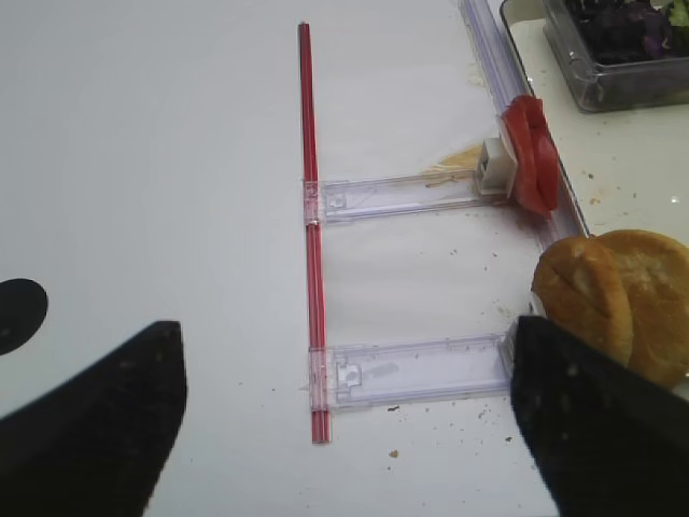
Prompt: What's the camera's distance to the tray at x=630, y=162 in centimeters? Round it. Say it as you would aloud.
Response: forty-one centimetres

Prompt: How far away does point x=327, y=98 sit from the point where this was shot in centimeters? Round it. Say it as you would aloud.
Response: forty-seven centimetres

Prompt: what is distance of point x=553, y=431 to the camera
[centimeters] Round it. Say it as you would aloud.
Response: ten centimetres

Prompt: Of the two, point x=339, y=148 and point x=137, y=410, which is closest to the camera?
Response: point x=137, y=410

